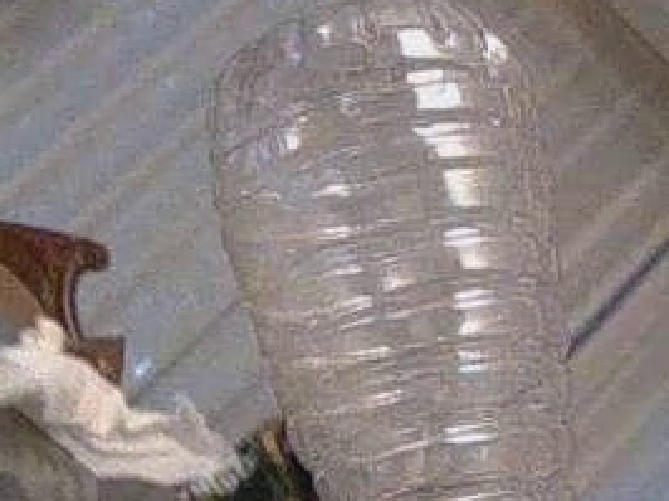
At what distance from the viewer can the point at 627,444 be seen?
7.921 feet

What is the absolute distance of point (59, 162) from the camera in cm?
253.4

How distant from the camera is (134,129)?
100.14 inches

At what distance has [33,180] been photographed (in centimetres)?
253.2

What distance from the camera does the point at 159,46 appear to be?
8.534ft

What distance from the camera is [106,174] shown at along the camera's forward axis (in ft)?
8.257

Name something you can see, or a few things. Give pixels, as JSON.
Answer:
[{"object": "bottle", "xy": [396, 313]}]

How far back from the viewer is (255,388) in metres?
2.523

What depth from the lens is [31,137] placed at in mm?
2545

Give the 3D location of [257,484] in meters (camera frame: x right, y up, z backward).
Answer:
(-0.038, -0.117, -0.486)

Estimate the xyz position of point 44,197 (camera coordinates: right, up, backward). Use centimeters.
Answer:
(-70.9, 12.3, -252.5)
